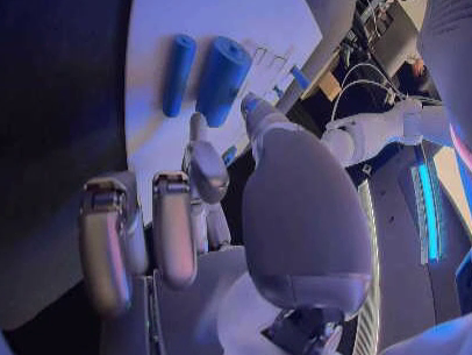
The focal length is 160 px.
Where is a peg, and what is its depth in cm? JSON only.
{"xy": [178, 72], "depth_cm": 8.8}
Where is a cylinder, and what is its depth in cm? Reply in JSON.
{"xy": [222, 80], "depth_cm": 10.9}
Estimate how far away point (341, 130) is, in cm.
36.2
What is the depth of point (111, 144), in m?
0.10
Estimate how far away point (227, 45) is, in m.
0.10
